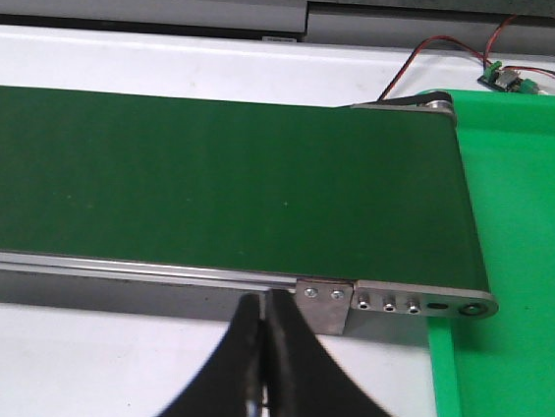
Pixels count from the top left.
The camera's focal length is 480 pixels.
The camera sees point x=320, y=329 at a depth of 13 inches.
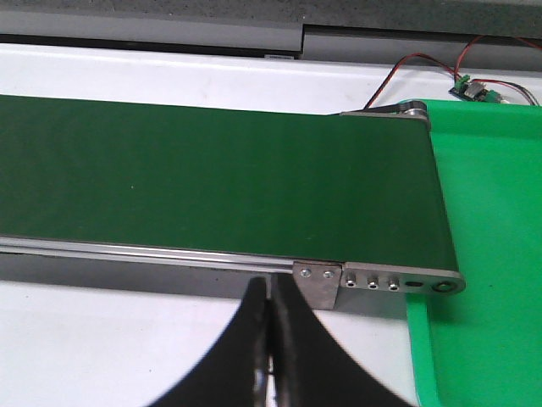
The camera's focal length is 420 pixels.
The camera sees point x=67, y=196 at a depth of 12 inches.
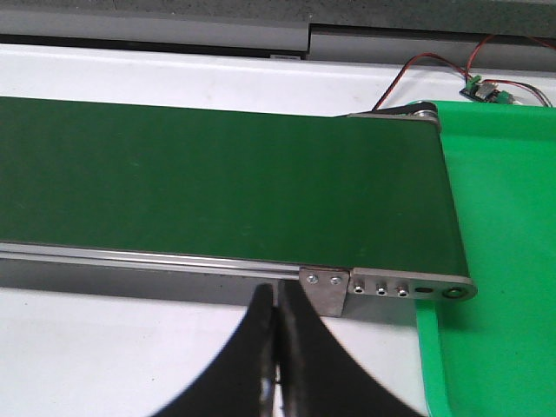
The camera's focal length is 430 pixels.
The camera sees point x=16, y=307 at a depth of 13 inches.
